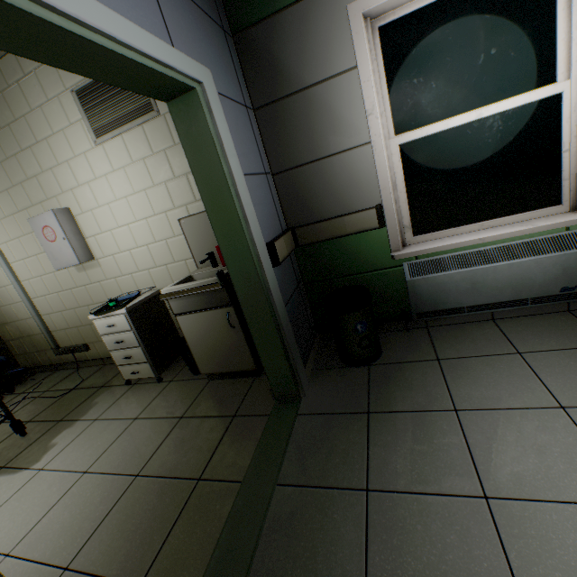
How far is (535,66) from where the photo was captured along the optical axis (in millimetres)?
1908

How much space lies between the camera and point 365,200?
7.61ft

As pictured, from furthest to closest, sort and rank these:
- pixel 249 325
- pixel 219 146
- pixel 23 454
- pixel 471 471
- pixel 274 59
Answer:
pixel 23 454 → pixel 274 59 → pixel 249 325 → pixel 219 146 → pixel 471 471

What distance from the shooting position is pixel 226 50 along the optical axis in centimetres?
201

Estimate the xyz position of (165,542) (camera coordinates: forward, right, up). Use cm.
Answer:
(145, -62, -128)

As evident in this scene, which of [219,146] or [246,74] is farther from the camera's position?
[246,74]

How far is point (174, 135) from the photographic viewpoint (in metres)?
2.52

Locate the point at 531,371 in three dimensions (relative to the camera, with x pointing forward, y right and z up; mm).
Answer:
(1788, 1506, -517)

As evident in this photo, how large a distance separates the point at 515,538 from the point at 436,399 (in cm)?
75

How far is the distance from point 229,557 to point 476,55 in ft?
10.7

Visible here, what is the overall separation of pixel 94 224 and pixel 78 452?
2.19 meters

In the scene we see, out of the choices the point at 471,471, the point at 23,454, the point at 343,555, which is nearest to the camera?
the point at 343,555

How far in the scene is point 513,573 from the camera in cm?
101

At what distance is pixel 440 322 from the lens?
98.9 inches

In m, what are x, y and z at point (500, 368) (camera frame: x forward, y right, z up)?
(1.88, 1.39, -0.52)

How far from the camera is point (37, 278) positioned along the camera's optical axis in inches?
144

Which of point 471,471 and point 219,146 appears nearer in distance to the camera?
point 471,471

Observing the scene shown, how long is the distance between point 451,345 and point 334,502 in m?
1.46

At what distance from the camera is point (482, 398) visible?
1.71 m

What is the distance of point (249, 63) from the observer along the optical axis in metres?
2.17

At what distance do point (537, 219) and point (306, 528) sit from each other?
2524 mm

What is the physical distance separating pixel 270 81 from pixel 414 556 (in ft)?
9.46

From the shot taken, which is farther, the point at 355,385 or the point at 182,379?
the point at 182,379
